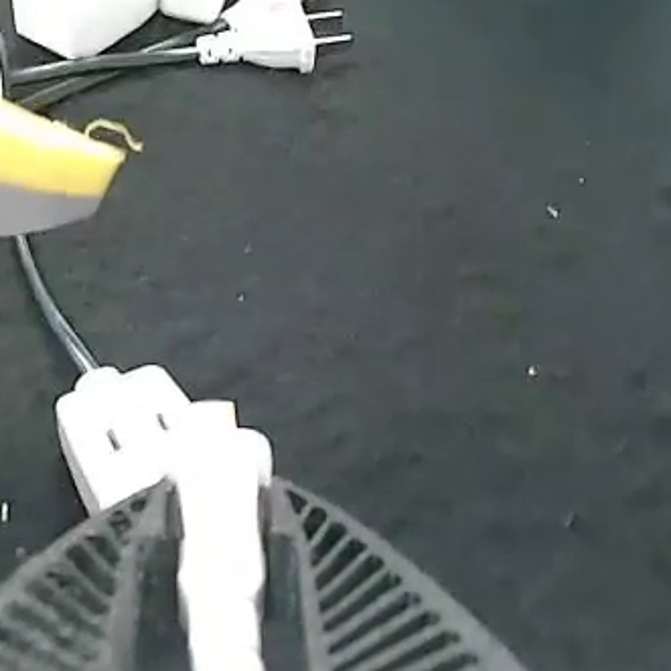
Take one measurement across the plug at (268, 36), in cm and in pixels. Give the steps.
Physical size ≈ 3.9 cm
Edge pixels: (219, 32), (342, 42)
Apparent size = sqrt((342 - 219)^2 + (42 - 32)^2) = 123 px
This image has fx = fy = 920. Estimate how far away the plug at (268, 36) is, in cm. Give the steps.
Depth = focal length * physical size / apparent size = 920 * 3.9 / 123 = 29.2 cm
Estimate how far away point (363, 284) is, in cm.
24.5
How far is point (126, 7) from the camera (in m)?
0.29
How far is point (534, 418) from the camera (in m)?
0.23
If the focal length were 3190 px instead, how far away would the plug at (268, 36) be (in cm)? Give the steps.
Depth = focal length * physical size / apparent size = 3190 * 3.9 / 123 = 101.1 cm
